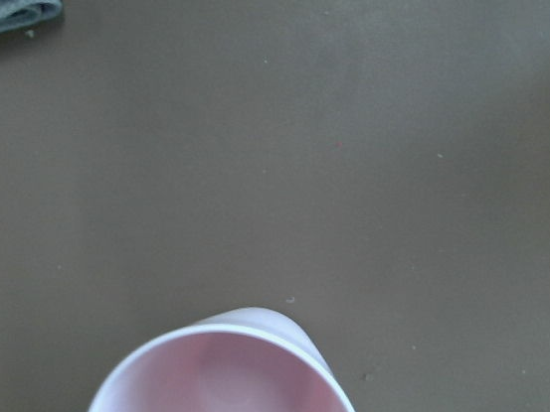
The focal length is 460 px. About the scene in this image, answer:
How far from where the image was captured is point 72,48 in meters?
0.21

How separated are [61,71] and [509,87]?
20.2 centimetres

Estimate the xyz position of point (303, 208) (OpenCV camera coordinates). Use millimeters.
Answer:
(13, 1, 204)

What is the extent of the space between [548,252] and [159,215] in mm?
171

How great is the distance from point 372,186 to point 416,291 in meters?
0.05

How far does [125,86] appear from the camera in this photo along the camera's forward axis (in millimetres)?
212

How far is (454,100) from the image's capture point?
201 mm

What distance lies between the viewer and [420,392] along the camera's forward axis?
0.646 ft

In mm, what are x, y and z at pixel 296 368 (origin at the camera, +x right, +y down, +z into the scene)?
(10, 71, 199)

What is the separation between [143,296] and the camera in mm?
207

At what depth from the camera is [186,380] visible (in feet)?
0.64

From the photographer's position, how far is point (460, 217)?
0.653ft

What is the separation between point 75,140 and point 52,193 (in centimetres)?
2.6

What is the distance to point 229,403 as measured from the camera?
20.0 centimetres

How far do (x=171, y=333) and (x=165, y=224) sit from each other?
0.09 m

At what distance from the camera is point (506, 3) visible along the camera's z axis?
0.660 ft

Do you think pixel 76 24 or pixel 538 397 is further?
pixel 76 24

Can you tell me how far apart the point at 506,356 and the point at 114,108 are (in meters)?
0.20

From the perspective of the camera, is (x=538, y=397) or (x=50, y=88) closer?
(x=538, y=397)

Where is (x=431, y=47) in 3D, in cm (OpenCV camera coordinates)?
(6.9, -7.0, 20.3)
